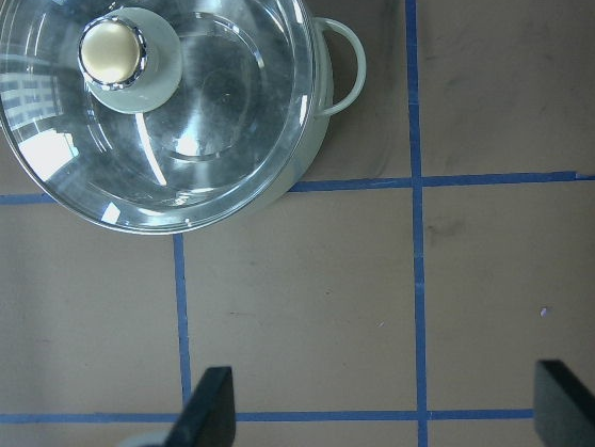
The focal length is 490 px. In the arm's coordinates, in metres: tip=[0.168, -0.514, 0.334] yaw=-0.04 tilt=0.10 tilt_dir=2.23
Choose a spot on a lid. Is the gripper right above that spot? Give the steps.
Lid: at (157, 65)
Spot straight below the gripper: (378, 243)
Gap right in the image: about -0.141 m
Gap up in the image: about 0.139 m
Image right, in the arm's axes = (cos(yaw), sin(yaw)) = (cos(-0.04), sin(-0.04)) = (0.999, -0.040)
Image up, in the arm's axes = (-sin(yaw), cos(yaw)) = (0.040, 0.999)
Move = gap right * image right + gap up * image up = -0.141 * (0.999, -0.040) + 0.139 * (0.040, 0.999) = (-0.135, 0.145) m
Goal = tip + move = (0.168, -0.514) + (-0.135, 0.145) = (0.033, -0.369) m
Distance to move = sqrt((-0.135)^2 + 0.145^2) = 0.198 m
Lined up (within 0.02 m)? 0.198 >= 0.02, so no
